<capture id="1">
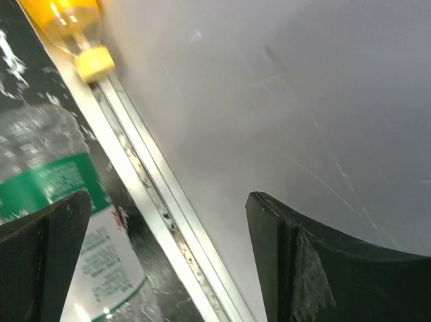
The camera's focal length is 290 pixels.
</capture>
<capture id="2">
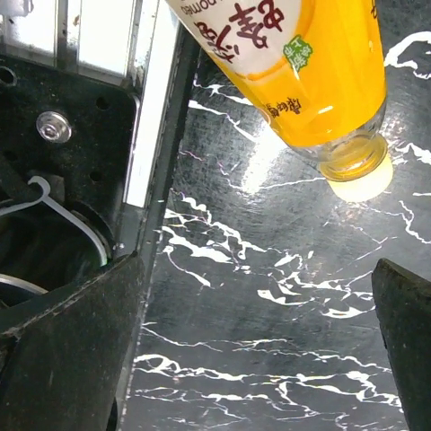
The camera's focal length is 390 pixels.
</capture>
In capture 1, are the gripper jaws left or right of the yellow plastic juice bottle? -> right
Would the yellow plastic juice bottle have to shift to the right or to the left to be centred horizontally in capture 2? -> left
